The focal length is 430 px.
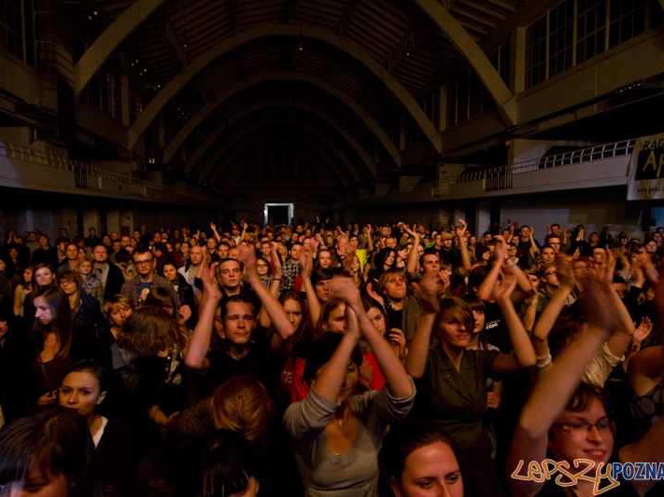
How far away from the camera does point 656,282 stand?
5.19ft

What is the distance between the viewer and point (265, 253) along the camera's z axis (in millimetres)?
8958

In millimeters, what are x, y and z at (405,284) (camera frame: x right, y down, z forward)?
(784, 389, 4594)

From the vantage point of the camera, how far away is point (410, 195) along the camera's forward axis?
103 ft

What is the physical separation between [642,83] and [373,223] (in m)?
32.5

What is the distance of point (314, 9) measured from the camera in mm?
28286

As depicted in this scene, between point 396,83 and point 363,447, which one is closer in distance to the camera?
point 363,447

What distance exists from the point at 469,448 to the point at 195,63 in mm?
29214

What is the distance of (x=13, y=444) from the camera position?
62.0 inches

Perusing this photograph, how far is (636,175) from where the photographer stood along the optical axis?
12.4 meters

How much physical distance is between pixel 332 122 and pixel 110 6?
26.7 m

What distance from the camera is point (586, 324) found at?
1619mm

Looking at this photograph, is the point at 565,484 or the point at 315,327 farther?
the point at 315,327

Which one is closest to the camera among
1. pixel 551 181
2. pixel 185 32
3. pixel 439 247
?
pixel 439 247

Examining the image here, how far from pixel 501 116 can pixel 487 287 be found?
20550 millimetres

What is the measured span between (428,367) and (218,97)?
36.8 meters

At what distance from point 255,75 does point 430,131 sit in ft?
55.0

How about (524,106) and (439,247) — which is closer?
(439,247)

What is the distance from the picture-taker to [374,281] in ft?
18.1

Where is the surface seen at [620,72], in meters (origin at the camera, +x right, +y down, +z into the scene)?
(9.91, -6.06, 14.93)

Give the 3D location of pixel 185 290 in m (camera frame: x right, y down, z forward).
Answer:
(-2.08, 0.60, 6.07)

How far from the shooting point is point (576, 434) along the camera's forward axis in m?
1.75

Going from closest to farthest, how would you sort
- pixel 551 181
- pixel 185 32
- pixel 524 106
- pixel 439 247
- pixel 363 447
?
pixel 363 447 < pixel 439 247 < pixel 551 181 < pixel 524 106 < pixel 185 32
